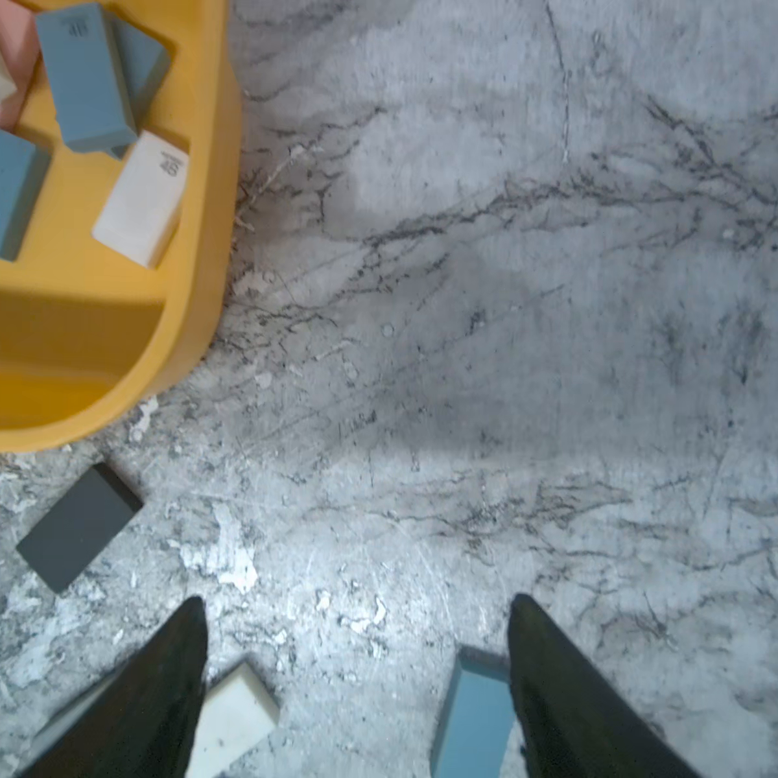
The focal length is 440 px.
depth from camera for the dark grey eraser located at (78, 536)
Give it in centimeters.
17.5 centimeters.
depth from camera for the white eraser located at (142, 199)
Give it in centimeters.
17.0 centimeters.
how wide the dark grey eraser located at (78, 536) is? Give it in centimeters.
2.6 centimeters.
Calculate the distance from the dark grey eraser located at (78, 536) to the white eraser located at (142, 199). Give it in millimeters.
127 millimeters.
